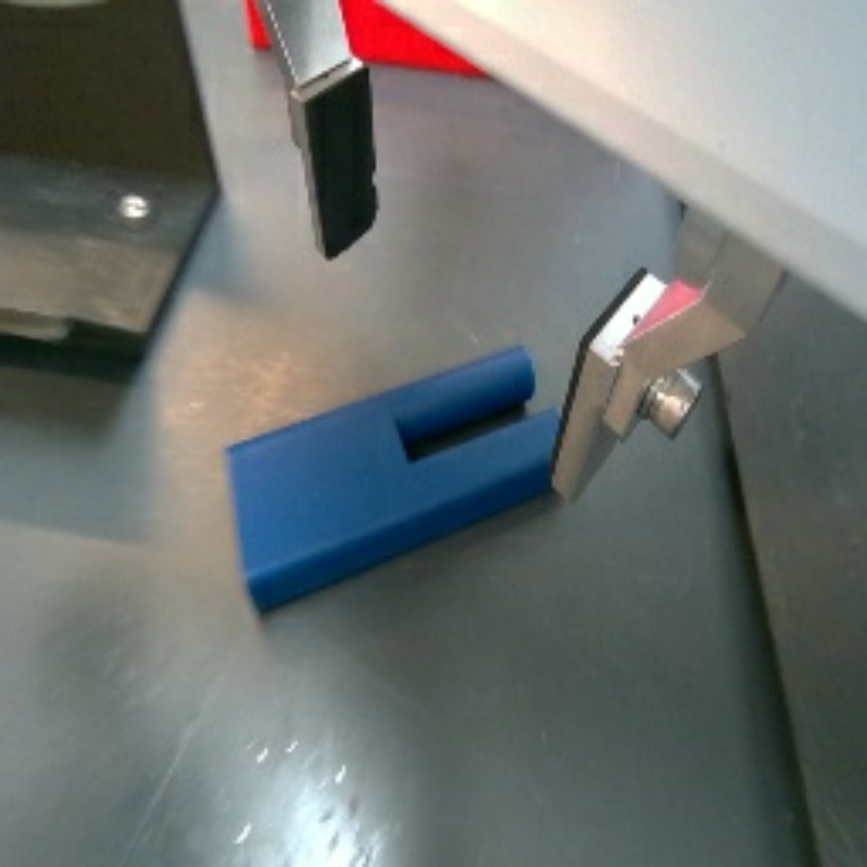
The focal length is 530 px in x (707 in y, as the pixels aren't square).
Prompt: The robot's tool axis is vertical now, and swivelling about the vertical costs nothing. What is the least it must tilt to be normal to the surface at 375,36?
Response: 89 deg

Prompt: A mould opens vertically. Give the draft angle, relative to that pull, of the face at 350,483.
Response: 90 deg

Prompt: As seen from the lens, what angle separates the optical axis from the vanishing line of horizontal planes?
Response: 53 deg

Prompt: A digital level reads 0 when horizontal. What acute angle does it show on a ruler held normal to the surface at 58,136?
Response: 1 deg

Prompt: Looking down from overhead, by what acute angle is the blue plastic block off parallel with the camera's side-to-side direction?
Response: 21 deg

